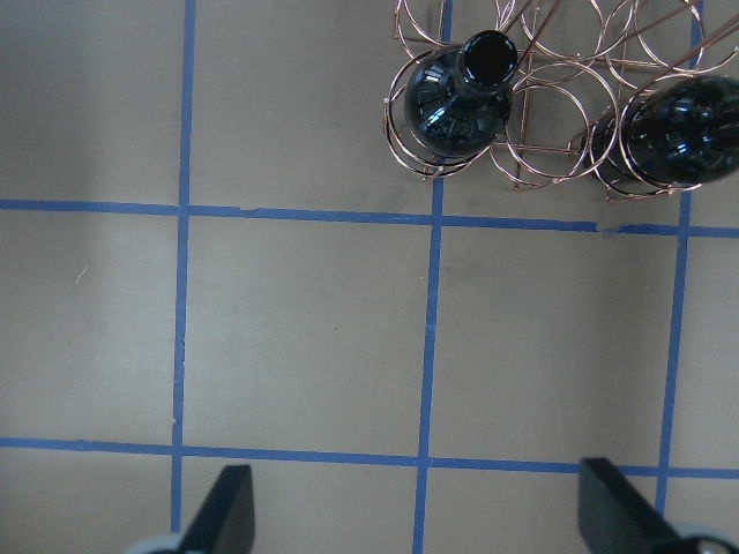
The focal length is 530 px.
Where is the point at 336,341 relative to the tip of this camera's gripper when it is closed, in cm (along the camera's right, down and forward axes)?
(-5.0, 0.6, 36.3)

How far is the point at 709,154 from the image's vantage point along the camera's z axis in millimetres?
340

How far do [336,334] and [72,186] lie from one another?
0.29 metres

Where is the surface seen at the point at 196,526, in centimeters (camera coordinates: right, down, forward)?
(-3.8, 5.3, 11.2)

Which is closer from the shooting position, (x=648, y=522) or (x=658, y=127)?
(x=648, y=522)

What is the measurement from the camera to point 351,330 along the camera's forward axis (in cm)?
52.2

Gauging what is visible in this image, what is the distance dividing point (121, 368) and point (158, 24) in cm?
33.4

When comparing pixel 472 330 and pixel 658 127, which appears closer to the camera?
pixel 658 127

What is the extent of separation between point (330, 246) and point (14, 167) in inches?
12.43

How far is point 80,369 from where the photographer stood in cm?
52.6

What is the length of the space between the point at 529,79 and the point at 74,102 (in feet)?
1.42

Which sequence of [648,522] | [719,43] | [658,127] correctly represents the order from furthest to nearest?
[719,43], [658,127], [648,522]

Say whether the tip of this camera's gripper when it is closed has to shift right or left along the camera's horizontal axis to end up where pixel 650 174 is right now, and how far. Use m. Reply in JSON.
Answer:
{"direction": "right", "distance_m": 0.186}

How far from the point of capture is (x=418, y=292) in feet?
1.70

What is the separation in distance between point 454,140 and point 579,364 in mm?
289

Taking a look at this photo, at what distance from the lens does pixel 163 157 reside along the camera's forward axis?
512 millimetres

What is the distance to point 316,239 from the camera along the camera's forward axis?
0.52 metres

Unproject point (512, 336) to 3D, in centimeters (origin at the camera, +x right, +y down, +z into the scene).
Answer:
(13.2, 6.1, 52.1)

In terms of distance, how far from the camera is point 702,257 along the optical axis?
514mm

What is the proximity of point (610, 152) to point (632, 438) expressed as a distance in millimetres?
285

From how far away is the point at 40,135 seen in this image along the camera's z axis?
0.51 m

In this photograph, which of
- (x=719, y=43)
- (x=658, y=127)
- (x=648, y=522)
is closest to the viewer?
(x=648, y=522)

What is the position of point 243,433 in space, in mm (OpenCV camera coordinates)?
(-132, 159, 529)

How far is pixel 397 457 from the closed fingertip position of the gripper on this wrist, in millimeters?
390

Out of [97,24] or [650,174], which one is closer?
[650,174]

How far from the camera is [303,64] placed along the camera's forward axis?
0.51 metres

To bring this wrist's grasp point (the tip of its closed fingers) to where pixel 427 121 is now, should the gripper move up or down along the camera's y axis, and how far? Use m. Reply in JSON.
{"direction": "up", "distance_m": 0.157}
